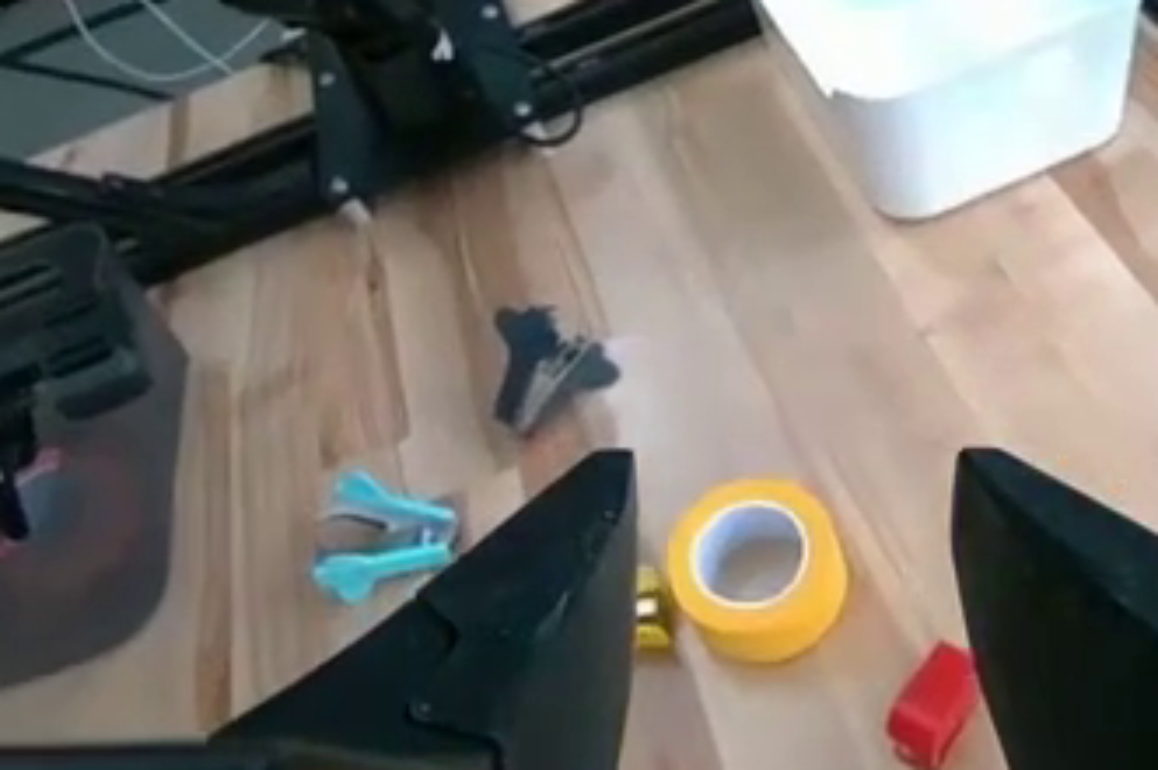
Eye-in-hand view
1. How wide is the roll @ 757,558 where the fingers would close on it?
around 5.8 centimeters
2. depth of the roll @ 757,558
around 41.4 centimeters
